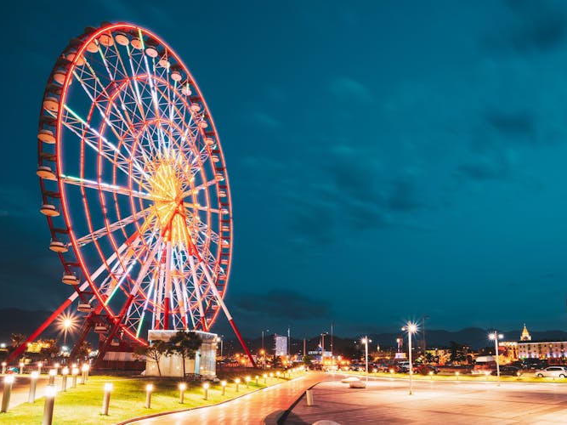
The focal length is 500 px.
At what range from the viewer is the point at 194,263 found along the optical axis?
1704 inches

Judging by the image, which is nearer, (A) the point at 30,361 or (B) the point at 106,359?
(B) the point at 106,359

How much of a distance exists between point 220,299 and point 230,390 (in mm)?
13326

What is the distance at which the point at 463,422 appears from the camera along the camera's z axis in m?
18.4

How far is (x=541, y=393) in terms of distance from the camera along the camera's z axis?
3337cm

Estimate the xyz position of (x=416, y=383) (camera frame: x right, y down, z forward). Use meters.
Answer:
(12.85, 16.61, 48.15)

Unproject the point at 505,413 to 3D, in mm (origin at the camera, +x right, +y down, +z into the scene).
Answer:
(9490, 8603, 21225)

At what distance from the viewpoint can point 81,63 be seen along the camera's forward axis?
102ft

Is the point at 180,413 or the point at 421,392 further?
the point at 421,392

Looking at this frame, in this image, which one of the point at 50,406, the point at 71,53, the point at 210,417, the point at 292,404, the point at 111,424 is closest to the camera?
the point at 50,406

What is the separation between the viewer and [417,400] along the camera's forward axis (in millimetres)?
28271

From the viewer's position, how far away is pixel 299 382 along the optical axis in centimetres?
5205

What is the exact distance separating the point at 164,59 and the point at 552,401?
35.0m

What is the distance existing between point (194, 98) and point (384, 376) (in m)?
46.2

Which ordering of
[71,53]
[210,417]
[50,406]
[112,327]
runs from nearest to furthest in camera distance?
[50,406] → [210,417] → [71,53] → [112,327]

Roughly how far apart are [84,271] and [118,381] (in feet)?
23.5

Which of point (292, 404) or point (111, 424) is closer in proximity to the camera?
point (111, 424)

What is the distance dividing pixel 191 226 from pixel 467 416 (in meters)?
27.7

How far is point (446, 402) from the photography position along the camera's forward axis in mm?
27058

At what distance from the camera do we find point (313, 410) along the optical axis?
23287 millimetres

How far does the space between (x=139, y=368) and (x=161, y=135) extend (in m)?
22.0

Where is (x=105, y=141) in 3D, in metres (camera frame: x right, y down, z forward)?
(-11.84, -4.73, 33.25)

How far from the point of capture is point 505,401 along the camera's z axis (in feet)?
88.4
